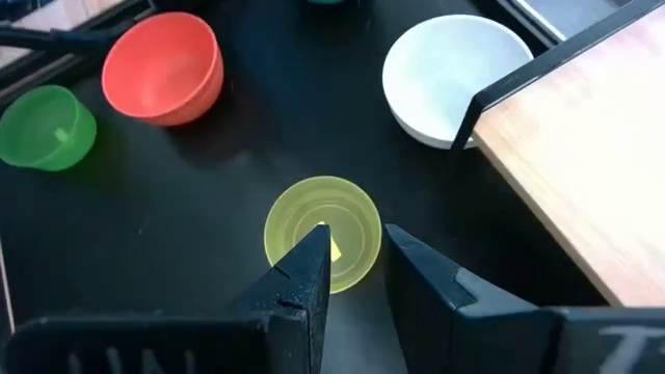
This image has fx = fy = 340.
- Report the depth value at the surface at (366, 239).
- 0.366 meters
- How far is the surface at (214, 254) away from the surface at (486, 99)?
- 0.324 meters
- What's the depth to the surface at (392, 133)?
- 0.408 meters
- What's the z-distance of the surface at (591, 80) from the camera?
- 0.235 meters
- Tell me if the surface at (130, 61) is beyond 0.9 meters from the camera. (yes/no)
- no
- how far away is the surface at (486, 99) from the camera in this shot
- 0.210 meters
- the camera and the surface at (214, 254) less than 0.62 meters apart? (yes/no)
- yes
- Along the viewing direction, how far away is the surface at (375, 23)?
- 0.466 meters
